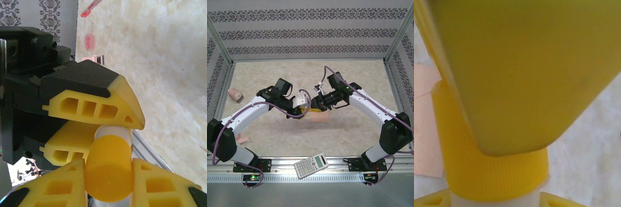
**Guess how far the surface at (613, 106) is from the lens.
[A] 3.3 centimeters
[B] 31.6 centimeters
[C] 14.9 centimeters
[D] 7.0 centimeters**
[B] 31.6 centimeters

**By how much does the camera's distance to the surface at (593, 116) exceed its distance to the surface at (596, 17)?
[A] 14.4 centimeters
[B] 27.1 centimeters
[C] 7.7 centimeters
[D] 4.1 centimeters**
[B] 27.1 centimeters

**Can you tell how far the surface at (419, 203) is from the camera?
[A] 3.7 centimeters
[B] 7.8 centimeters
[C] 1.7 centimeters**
[B] 7.8 centimeters

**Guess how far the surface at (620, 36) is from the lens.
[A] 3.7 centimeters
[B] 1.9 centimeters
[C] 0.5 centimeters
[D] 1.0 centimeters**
[A] 3.7 centimeters

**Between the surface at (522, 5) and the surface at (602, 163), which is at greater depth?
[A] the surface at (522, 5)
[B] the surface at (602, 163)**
[B] the surface at (602, 163)

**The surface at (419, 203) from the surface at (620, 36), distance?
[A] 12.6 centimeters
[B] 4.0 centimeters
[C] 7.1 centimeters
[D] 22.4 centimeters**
[C] 7.1 centimeters

